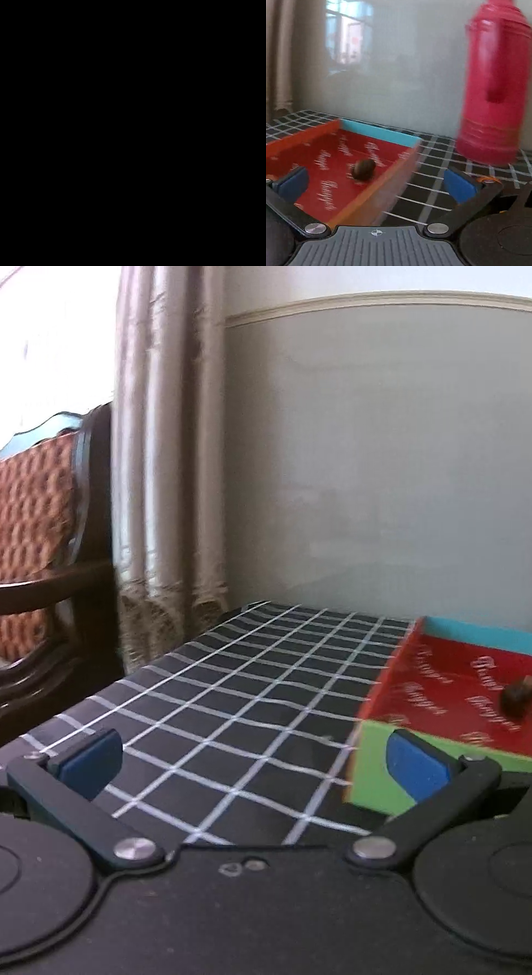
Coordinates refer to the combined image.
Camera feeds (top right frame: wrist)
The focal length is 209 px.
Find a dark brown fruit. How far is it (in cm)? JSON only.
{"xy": [363, 169], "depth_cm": 29.8}
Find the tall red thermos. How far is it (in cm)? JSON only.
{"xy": [493, 81], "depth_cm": 32.3}
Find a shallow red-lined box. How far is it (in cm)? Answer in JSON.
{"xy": [332, 130], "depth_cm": 38.9}
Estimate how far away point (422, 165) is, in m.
0.37
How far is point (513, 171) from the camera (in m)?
0.34
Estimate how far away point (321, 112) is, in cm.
70.7
